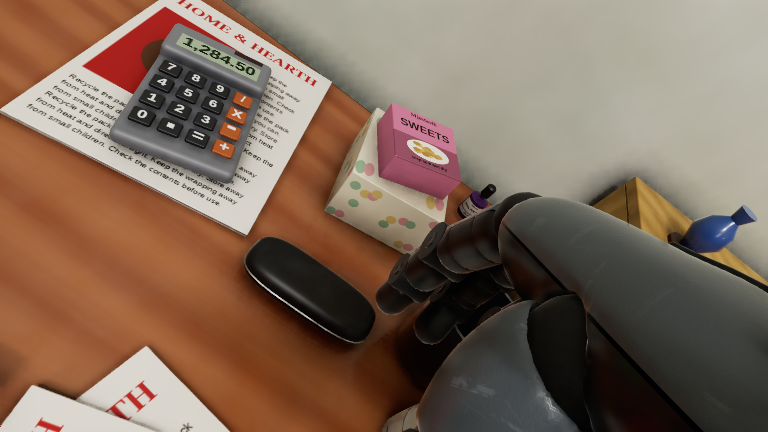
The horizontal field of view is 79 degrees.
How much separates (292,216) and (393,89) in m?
0.262

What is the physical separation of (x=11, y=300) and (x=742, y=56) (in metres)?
0.680

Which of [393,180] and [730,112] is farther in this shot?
[730,112]

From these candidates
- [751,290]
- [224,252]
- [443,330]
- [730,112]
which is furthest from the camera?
[730,112]

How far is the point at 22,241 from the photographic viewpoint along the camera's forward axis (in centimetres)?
33.5

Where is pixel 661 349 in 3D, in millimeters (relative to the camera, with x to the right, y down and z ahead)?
(37, 18, 62)

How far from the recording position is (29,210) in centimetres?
34.9

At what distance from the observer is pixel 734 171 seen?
54.9 centimetres

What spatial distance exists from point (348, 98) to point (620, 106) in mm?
342

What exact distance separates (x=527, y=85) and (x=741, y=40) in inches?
8.36

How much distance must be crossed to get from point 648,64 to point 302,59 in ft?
1.432

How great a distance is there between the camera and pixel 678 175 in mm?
574

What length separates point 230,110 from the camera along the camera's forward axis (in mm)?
473

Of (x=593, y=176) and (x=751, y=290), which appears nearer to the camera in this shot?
(x=751, y=290)

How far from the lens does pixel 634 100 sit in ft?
1.769

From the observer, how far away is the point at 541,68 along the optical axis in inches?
21.77

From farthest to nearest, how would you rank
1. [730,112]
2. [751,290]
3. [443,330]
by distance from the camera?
[730,112], [443,330], [751,290]

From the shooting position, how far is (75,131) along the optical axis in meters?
0.398

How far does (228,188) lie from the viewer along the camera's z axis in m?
0.445

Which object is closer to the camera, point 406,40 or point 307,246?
point 307,246

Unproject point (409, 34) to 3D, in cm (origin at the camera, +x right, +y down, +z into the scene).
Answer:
(3.2, -22.9, 58.2)

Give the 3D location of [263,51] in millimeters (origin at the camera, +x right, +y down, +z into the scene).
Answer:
(-154, -210, 590)

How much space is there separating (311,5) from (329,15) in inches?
1.06
